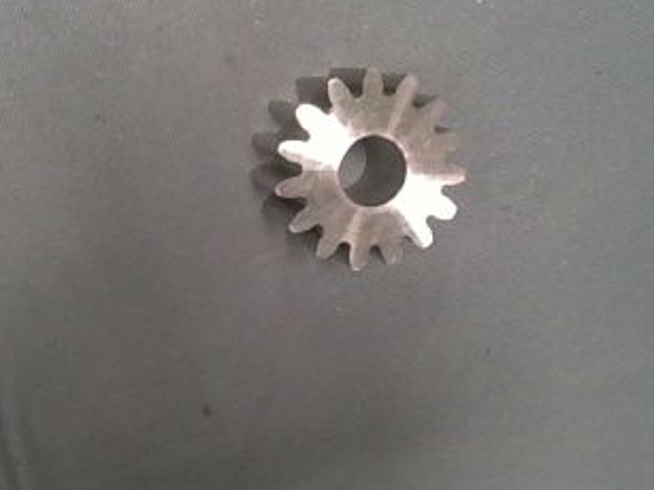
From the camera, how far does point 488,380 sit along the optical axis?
0.212 meters

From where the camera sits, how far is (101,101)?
17.1 cm

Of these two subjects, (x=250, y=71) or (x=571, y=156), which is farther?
(x=571, y=156)

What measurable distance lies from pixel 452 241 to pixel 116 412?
89 mm

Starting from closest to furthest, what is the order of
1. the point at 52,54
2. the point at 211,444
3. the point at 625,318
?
the point at 52,54 < the point at 211,444 < the point at 625,318

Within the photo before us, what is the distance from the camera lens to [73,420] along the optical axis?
181mm

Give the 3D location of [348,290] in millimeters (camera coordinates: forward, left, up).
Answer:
(196, -5, -11)

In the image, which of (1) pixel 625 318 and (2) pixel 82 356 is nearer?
(2) pixel 82 356

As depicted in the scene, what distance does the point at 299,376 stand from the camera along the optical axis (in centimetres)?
19.6

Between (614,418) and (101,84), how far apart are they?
0.156 meters

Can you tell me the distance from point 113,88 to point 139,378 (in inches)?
2.53

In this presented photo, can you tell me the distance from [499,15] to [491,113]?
0.072ft

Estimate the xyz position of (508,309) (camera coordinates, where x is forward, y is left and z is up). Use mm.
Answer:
(210, -44, -16)

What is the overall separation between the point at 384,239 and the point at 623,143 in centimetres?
7.5

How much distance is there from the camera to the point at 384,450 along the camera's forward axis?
20.7cm

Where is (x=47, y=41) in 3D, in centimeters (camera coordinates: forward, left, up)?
(16.6, 5.7, 4.2)

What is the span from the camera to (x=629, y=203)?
0.215 meters

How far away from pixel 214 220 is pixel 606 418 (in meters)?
0.119

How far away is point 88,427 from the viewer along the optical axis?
0.182 meters

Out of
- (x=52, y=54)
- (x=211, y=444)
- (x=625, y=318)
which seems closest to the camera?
(x=52, y=54)

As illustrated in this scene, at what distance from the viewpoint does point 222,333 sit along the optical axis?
7.42 inches

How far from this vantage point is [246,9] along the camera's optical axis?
0.582 ft

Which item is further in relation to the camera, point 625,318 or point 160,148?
point 625,318
